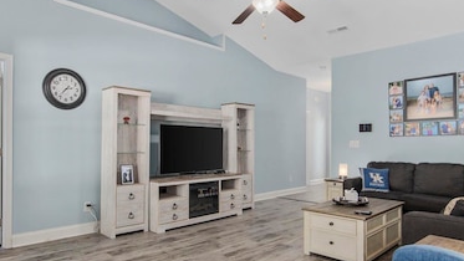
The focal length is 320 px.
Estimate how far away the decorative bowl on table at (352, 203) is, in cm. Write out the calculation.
Edges: (332, 201), (369, 201)
Real size ≈ 38.5 cm
Size in pixels = 369 − 332 = 37 px
Depth = focal length × real size / size in pixels = 320 × 38.5 / 37 = 333.0 cm
